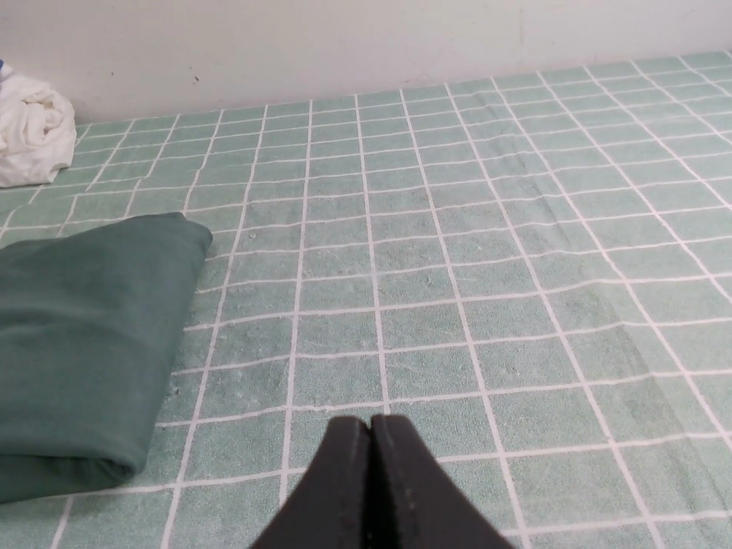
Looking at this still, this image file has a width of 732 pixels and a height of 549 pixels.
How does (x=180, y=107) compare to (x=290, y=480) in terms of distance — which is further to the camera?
(x=180, y=107)

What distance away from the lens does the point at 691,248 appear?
0.43 metres

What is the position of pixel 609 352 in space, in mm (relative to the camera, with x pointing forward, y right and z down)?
(359, 125, 40)

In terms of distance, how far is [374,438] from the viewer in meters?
0.10

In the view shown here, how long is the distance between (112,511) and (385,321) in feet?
0.57

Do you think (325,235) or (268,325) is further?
(325,235)

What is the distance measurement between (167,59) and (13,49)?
159mm

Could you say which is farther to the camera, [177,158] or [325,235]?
[177,158]

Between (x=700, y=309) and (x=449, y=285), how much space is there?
138mm

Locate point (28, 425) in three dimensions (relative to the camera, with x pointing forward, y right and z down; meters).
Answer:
(0.296, -0.146, 0.065)

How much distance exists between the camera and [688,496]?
281 mm

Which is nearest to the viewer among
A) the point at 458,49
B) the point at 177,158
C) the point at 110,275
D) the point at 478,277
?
the point at 110,275

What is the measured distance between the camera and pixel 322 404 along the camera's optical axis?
346 mm

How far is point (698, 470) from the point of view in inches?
11.45

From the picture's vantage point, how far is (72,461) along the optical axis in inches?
11.95

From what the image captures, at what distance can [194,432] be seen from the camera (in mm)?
337

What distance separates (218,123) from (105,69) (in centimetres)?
13.9

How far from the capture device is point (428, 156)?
0.59 meters

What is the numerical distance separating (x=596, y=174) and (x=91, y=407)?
0.40 metres

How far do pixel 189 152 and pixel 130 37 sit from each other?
0.532 feet

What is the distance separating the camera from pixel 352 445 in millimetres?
101

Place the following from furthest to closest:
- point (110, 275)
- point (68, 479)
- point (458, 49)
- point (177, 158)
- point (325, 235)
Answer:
point (458, 49) > point (177, 158) > point (325, 235) > point (110, 275) > point (68, 479)

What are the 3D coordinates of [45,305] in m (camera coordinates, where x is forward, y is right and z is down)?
(0.364, -0.170, 0.016)
